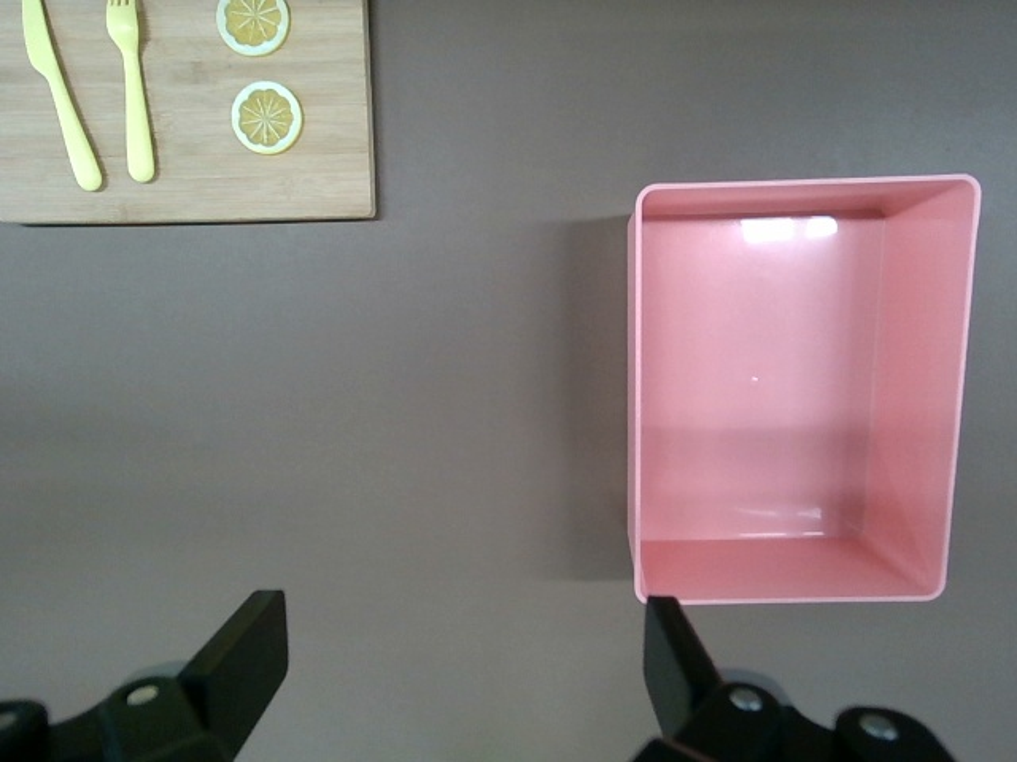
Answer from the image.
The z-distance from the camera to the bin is 45.7 cm.
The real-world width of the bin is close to 24.7 cm.
